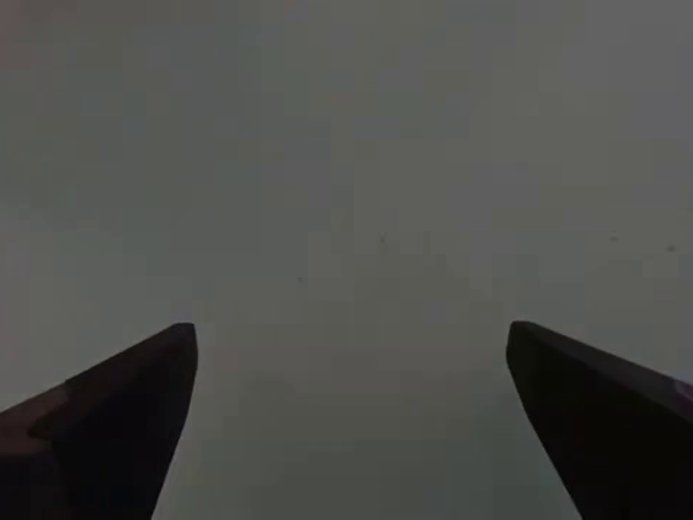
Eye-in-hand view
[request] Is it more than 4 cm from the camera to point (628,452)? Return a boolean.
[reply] true
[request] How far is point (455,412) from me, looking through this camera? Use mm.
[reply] 138 mm
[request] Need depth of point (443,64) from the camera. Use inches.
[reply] 7.4 in
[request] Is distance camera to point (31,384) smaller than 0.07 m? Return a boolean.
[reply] false
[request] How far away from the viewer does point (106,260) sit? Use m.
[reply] 0.167 m
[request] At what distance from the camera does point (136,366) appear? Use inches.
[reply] 3.1 in
